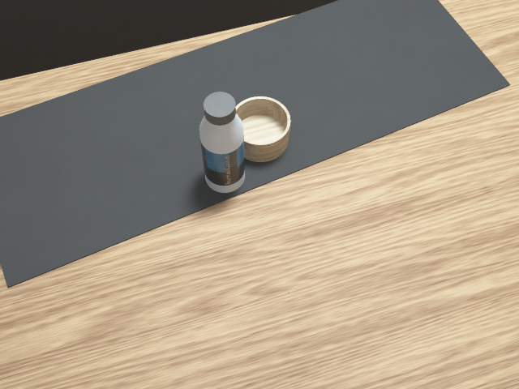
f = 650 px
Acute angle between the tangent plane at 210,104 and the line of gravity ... 90 degrees
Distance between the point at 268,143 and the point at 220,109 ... 10.6 cm
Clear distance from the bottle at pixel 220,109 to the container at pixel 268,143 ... 0.8 cm
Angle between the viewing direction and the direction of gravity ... 30 degrees
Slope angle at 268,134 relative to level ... 0 degrees
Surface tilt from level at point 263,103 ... 89 degrees
